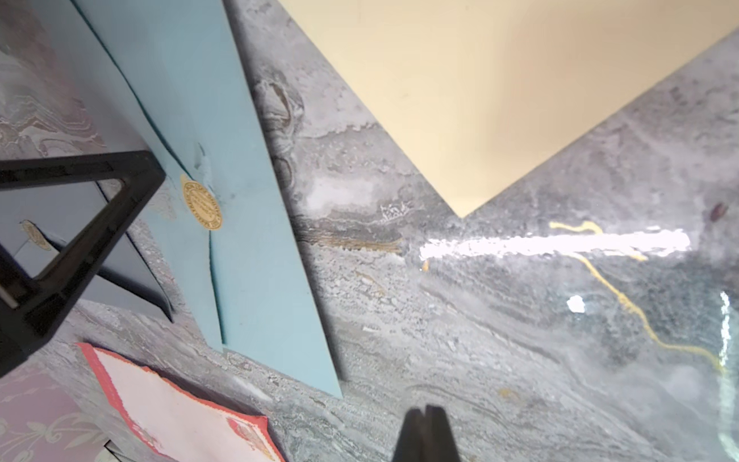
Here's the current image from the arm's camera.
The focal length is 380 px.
Input: Pick the nearer of the spot at pixel (23, 298) and the spot at pixel (710, 419).
Output: the spot at pixel (710, 419)
Input: What's the depth to the spot at pixel (489, 307) in cm?
Output: 14.2 centimeters
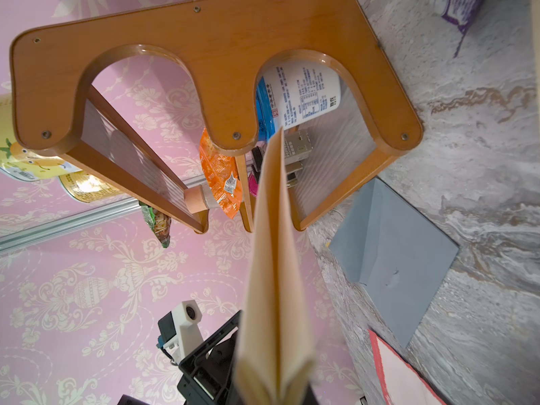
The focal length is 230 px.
Input: Pick the nearer of the spot at pixel (249, 22) and the spot at pixel (314, 283).
Output: the spot at pixel (249, 22)
Input: What's the depth to the spot at pixel (468, 375) in cm?
Output: 22.7 centimeters
